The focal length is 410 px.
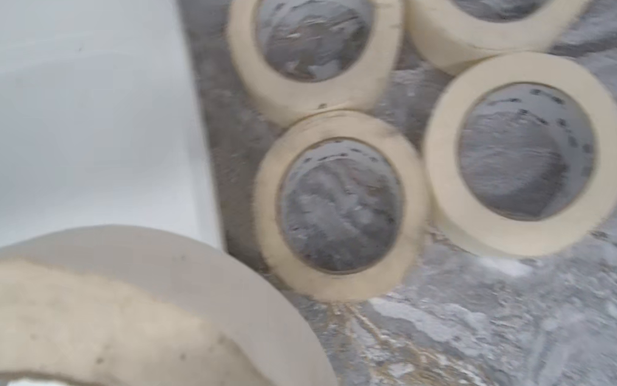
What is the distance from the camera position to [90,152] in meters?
0.32

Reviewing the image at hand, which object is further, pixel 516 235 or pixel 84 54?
pixel 84 54

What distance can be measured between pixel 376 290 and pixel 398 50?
0.492 ft

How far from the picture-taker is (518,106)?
291 millimetres

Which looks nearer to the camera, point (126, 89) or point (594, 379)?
point (594, 379)

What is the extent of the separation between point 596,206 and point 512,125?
0.08m

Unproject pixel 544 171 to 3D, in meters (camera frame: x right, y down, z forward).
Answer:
(0.164, -0.012, 0.287)

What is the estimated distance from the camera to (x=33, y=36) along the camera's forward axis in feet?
1.11

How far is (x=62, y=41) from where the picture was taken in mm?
339

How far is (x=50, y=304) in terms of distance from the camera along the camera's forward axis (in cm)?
5.9

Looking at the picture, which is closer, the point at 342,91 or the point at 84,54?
the point at 342,91

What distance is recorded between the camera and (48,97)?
333 millimetres

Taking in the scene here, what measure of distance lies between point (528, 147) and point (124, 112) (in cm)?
29.7

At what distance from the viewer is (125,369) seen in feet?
0.19

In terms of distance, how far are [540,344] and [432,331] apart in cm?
7.0

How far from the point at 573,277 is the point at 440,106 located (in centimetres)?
13.9

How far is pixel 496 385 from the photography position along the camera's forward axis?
0.837ft

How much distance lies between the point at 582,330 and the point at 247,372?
0.28m

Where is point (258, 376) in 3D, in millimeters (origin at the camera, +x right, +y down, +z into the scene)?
(-7, 26, 58)

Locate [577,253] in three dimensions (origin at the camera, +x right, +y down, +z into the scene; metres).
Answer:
(0.181, 0.039, 0.271)

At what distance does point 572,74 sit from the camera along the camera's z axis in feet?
0.86

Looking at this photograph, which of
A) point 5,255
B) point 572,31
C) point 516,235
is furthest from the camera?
point 572,31

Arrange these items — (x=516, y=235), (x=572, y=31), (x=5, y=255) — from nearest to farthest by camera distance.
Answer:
(x=5, y=255), (x=516, y=235), (x=572, y=31)
